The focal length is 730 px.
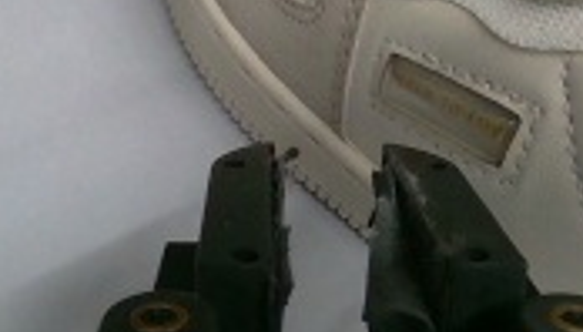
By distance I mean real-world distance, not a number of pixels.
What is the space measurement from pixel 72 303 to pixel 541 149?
0.08m

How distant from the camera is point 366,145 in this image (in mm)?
129

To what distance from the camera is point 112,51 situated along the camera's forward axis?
155 millimetres

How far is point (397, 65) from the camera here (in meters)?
0.12

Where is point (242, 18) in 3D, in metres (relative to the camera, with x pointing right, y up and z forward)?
(-0.010, 0.028, 0.140)

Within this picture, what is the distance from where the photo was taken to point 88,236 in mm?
133

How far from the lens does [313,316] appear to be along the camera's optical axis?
0.447ft

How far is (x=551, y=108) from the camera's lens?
10.3 cm

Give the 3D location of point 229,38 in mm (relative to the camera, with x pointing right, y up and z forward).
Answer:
(-12, 25, 142)

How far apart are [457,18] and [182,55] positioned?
0.228 ft

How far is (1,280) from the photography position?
125 mm

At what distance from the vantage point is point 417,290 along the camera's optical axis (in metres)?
0.08

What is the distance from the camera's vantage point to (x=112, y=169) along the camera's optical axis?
0.14 meters

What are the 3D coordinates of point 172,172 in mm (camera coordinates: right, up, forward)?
(-24, -1, 144)

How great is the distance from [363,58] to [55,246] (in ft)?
0.21

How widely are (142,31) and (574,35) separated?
9.3 cm
